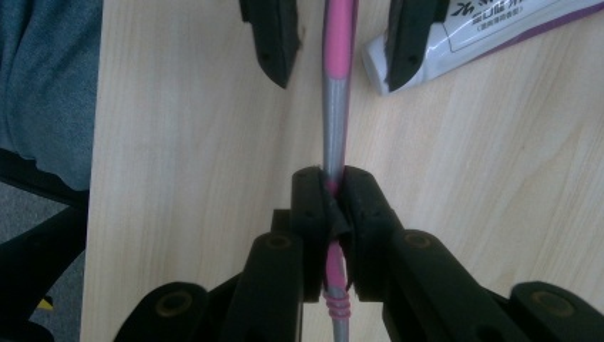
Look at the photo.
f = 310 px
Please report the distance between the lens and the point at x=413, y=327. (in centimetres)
Roughly 6.2 centimetres from the viewpoint.
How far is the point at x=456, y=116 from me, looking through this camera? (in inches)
6.2 inches or so.
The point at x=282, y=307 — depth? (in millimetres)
53 millimetres.
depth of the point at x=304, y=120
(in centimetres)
I'd estimate 16.5 centimetres.
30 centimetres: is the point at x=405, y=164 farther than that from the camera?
Nope.
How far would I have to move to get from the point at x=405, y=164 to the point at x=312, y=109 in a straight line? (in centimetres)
I get 5.8 centimetres.
